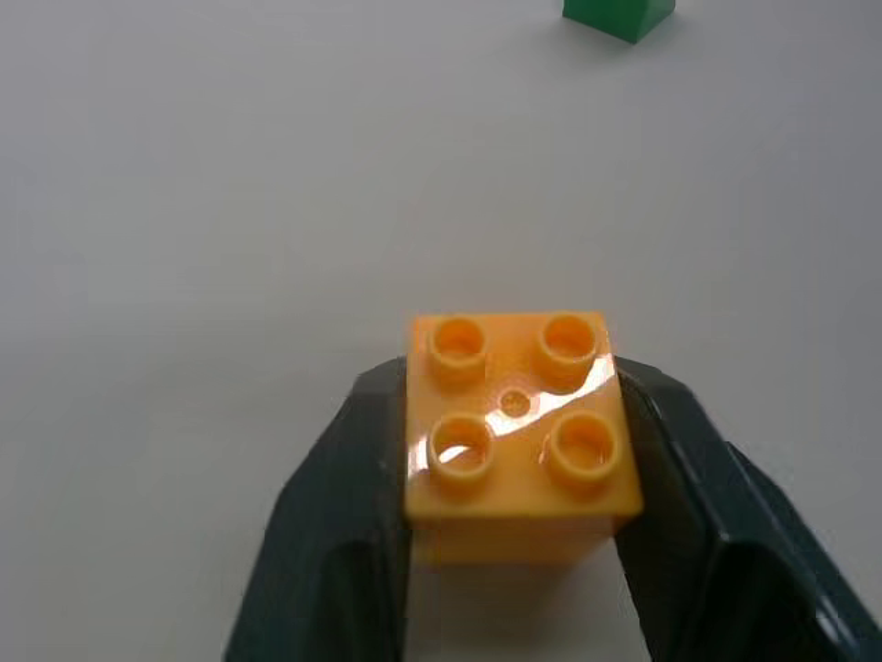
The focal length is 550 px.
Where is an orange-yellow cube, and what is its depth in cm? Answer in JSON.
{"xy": [521, 432], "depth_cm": 7.7}
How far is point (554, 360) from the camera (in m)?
0.078
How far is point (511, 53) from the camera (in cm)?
18.3
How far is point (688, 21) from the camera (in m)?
0.191
